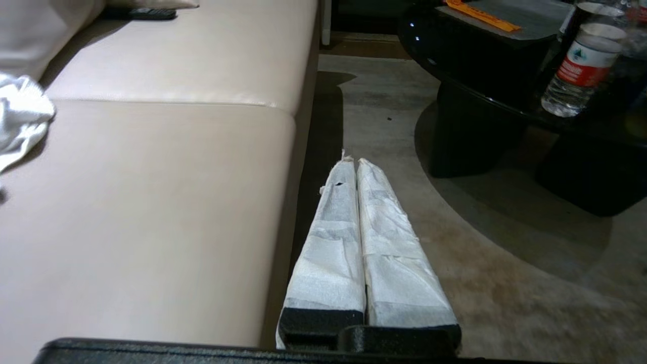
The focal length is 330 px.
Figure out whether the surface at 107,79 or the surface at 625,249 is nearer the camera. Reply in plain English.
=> For the surface at 625,249 versus the surface at 107,79, closer to the camera is the surface at 107,79.
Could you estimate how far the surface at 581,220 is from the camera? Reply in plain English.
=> The surface at 581,220 sits 964 mm from the camera.
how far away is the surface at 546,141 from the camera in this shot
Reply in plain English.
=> The distance from the camera to the surface at 546,141 comes out to 1215 mm.
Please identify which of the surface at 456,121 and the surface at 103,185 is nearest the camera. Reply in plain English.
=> Of the surface at 456,121 and the surface at 103,185, nearest the camera position is the surface at 103,185.
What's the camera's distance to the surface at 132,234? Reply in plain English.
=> The surface at 132,234 is at a depth of 360 mm.
